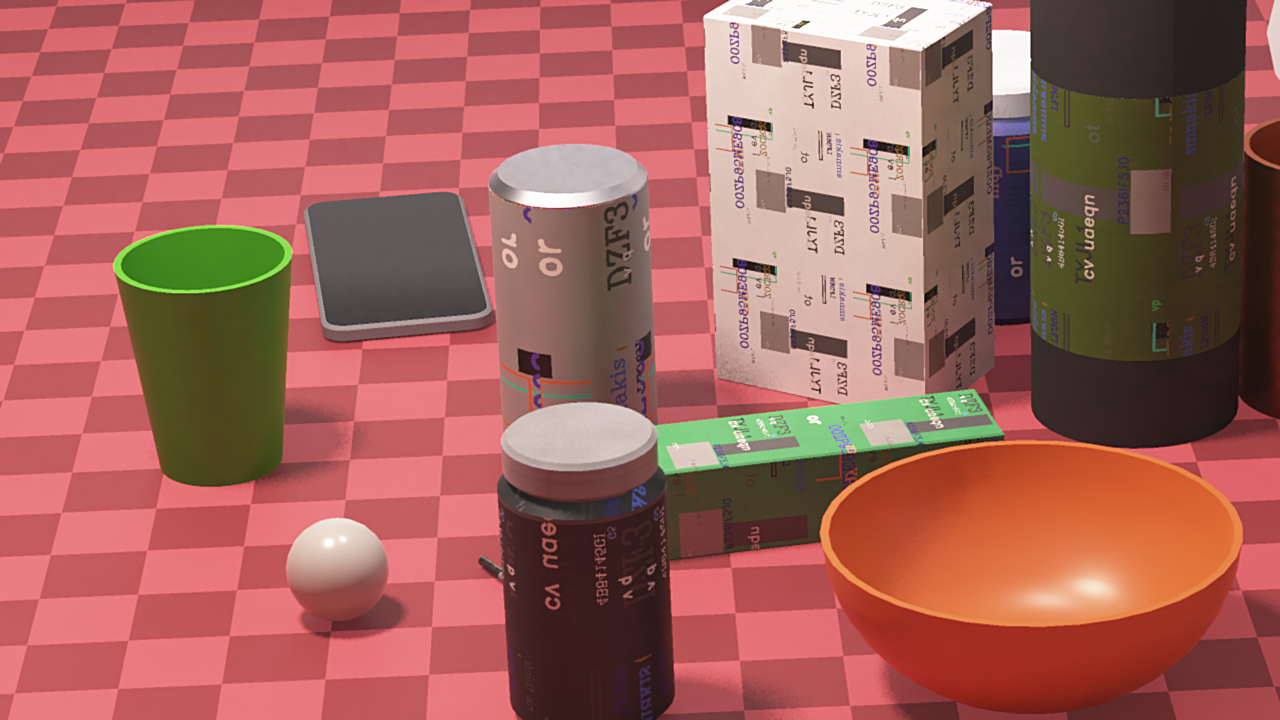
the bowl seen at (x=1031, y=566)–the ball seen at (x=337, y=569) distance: 0.3 m
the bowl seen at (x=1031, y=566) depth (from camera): 1.5 m
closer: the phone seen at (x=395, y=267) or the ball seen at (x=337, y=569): the ball
